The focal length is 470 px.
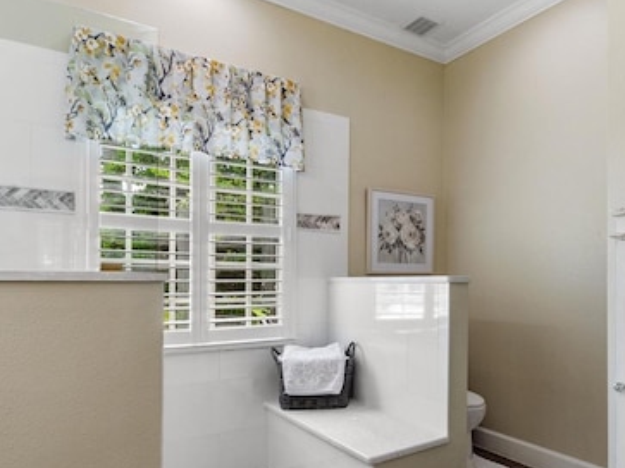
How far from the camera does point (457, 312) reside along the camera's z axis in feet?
6.79

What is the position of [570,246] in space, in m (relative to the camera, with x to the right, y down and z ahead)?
(1.51, 0.08, 2.61)

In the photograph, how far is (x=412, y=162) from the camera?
11.3ft

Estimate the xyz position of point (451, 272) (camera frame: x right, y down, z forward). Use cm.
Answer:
(106, 30, 344)

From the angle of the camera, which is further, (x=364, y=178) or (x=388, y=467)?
(x=364, y=178)

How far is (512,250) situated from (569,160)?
0.64m

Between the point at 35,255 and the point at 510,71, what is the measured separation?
2925mm

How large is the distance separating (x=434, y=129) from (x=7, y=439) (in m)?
3.17

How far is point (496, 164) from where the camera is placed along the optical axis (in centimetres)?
314

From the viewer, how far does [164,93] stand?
8.57 ft

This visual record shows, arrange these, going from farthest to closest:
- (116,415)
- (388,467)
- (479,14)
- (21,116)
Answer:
(479,14) > (21,116) > (388,467) > (116,415)

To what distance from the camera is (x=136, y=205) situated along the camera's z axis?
8.43 feet

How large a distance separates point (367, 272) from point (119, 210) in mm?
1552

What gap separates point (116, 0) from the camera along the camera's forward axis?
263 centimetres

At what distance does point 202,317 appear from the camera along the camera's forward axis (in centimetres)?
267

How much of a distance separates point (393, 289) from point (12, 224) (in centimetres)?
179

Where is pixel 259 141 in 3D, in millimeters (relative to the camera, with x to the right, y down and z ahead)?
(-286, -515, 2817)

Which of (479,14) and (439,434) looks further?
(479,14)

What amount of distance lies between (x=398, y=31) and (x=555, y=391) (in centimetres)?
261

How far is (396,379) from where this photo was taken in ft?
7.76

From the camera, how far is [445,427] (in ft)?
6.75

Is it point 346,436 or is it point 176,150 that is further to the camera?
point 176,150

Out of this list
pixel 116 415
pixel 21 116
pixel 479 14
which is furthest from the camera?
pixel 479 14
